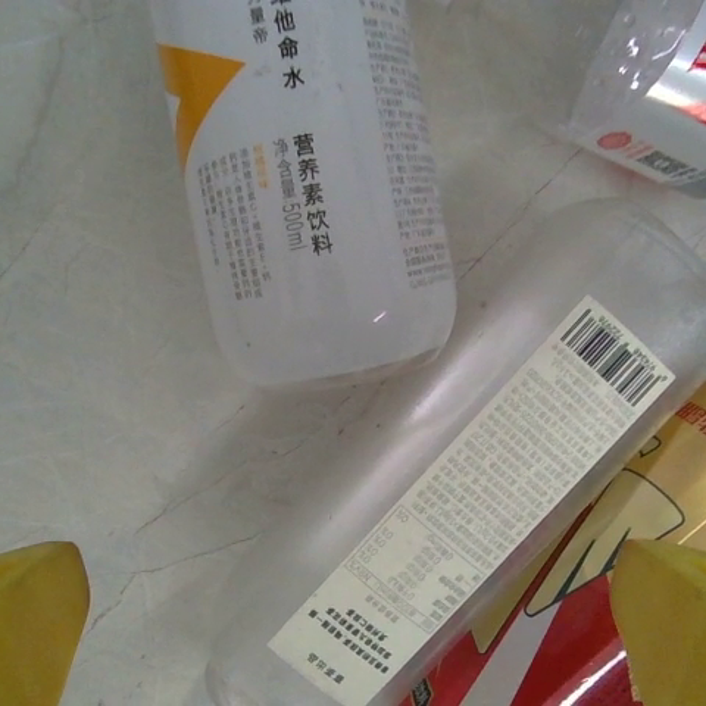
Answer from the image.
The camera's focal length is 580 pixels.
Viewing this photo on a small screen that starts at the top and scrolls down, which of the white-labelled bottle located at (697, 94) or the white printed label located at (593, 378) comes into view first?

the white-labelled bottle

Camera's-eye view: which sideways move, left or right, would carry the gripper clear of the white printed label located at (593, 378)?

left

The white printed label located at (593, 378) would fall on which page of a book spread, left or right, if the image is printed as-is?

right

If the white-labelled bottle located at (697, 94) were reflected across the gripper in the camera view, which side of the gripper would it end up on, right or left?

left

